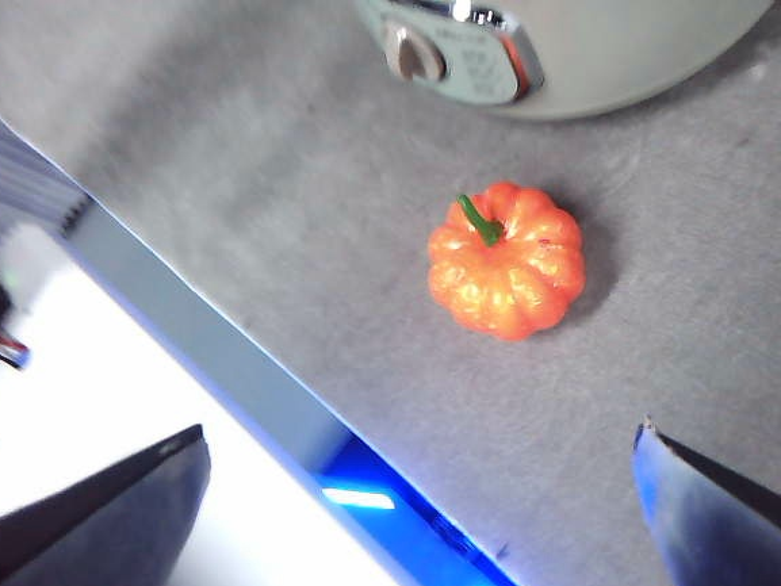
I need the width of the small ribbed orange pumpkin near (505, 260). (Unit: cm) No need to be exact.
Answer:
about 8 cm
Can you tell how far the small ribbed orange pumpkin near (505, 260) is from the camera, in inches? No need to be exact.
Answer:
about 12 in
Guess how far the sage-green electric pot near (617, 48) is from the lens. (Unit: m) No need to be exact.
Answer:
about 0.28 m
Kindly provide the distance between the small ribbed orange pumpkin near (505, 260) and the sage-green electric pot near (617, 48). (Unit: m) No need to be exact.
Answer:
about 0.11 m
